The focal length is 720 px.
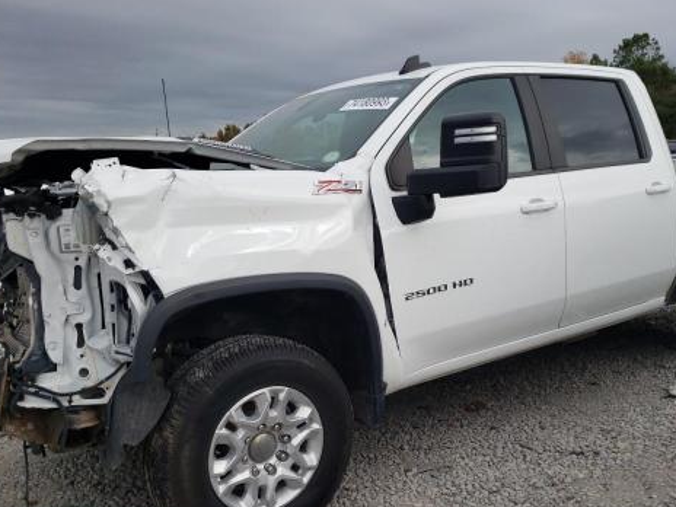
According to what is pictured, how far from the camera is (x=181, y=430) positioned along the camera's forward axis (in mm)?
2577

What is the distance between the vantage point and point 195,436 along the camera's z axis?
2595 mm

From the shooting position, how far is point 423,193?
2952 millimetres

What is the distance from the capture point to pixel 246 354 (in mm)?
2714

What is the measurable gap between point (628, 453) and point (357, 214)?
1.87m

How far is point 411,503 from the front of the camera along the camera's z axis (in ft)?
10.4

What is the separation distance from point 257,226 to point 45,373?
0.99 metres

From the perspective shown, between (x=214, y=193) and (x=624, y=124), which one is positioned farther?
(x=624, y=124)

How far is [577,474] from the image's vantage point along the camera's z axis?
3333 millimetres

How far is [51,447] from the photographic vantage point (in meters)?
2.84

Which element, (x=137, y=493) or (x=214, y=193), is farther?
(x=137, y=493)

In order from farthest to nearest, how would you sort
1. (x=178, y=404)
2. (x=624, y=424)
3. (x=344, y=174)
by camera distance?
(x=624, y=424) → (x=344, y=174) → (x=178, y=404)

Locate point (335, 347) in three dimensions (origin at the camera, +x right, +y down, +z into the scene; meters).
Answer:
(-0.01, 0.43, 3.26)

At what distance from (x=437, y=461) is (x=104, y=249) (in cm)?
196

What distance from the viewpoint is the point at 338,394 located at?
9.56 feet

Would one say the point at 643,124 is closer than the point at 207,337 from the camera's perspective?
No

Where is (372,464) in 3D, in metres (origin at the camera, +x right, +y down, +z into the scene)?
(0.17, 1.06, 3.60)

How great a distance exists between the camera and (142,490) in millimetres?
3490

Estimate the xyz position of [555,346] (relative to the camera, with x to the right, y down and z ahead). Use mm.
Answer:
(1648, 699, 5367)

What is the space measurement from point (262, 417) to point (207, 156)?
1.04 meters

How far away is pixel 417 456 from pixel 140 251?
189 centimetres

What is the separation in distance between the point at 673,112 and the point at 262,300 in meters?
56.5

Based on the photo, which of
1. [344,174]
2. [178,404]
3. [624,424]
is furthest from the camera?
[624,424]
